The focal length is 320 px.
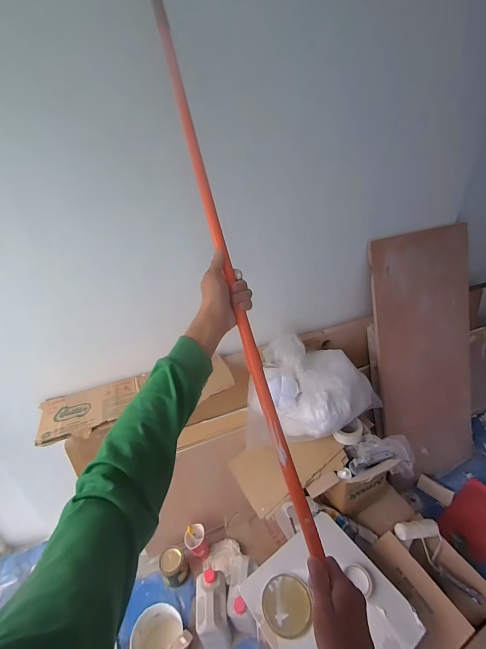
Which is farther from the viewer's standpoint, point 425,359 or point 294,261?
point 425,359

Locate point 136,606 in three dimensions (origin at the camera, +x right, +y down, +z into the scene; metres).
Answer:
(-0.438, 1.157, 1.298)

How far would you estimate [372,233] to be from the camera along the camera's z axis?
1.399 meters

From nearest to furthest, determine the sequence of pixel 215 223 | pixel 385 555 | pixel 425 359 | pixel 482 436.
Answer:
pixel 215 223 → pixel 385 555 → pixel 425 359 → pixel 482 436

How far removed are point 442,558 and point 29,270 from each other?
192.2cm

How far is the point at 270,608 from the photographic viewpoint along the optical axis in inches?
38.83

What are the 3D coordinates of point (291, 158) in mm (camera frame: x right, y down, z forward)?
(182, -624, 1192)

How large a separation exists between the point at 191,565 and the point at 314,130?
5.968ft

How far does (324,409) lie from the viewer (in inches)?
44.77

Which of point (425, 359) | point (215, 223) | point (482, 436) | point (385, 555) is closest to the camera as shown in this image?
point (215, 223)

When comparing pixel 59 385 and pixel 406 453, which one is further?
pixel 59 385

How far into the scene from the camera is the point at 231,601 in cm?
115.7

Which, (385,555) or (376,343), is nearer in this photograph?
(385,555)

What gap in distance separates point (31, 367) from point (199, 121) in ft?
3.801

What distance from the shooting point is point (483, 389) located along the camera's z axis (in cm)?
205.0

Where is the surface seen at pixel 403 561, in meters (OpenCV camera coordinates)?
(0.589, 0.870, 1.163)

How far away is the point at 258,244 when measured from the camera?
1292 millimetres

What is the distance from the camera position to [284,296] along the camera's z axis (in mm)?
1368

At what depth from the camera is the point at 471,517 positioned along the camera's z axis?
1.535 metres

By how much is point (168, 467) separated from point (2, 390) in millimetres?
1258

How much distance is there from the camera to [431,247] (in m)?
1.463

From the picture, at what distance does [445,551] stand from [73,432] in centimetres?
148.0

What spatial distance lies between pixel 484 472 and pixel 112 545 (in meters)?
2.141
